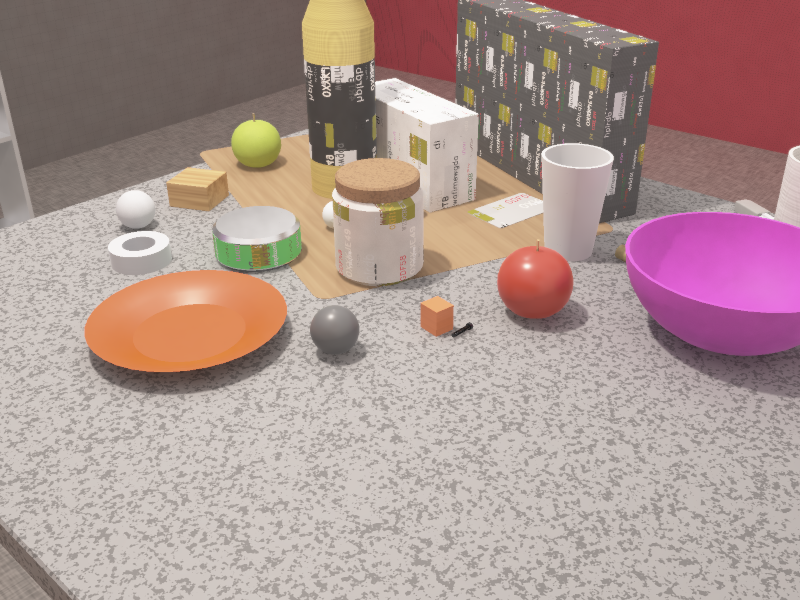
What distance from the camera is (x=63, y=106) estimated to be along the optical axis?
3.665m

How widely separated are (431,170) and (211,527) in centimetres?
49.9

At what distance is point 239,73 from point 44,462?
396.9 cm

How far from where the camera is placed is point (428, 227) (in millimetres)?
922

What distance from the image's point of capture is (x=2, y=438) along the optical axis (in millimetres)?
622

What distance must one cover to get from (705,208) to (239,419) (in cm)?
58.3

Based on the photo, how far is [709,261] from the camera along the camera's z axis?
79.0cm

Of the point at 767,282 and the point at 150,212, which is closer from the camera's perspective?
the point at 767,282

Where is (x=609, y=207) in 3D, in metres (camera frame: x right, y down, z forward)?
(0.220, -0.097, 0.922)

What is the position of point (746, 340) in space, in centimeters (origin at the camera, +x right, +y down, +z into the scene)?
(25.8, 3.0, 65.4)

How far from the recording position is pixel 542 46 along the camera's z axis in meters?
0.930

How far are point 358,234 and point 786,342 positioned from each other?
361mm

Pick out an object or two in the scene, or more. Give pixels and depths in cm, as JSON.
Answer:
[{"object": "block", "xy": [197, 189], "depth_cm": 95.2}, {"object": "box", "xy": [555, 90], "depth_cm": 92.8}]

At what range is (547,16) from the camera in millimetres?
956

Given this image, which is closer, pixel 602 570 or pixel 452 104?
pixel 602 570

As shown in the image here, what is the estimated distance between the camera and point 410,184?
30.45 inches

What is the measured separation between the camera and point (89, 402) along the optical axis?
0.658m
